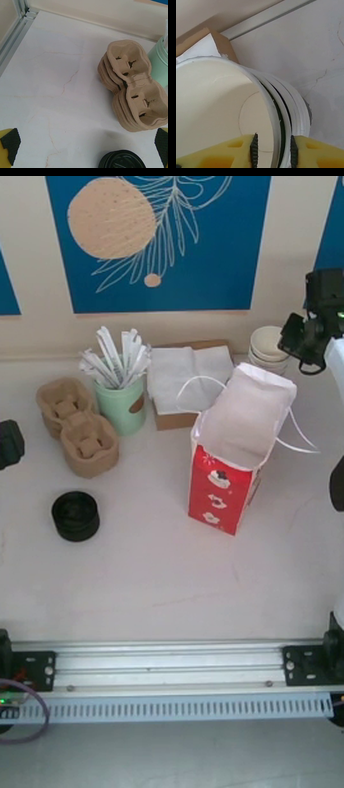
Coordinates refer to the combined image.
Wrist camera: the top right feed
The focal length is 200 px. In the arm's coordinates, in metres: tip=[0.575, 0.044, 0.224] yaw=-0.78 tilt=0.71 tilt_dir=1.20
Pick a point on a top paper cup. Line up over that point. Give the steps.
Top paper cup: pixel (201, 117)
Where the gripper would land: (275, 143)
Error right in the picture: about -0.070 m
Error up in the picture: about 0.008 m
Picture right, in the arm's axes = (cos(yaw), sin(yaw)) = (cos(-0.78), sin(-0.78)) = (0.711, -0.703)
Picture up, in the arm's axes = (-sin(yaw), cos(yaw)) = (0.703, 0.711)
Move = error right * picture right + error up * picture up = -0.070 * (0.711, -0.703) + 0.008 * (0.703, 0.711) = (-0.044, 0.055) m
Goal = tip + move = (0.575, 0.044) + (-0.044, 0.055) = (0.531, 0.099) m
Length of the move = sqrt((-0.044)^2 + 0.055^2) = 0.070 m
Lined up already (within 0.02 m)? 0.070 >= 0.02, so no
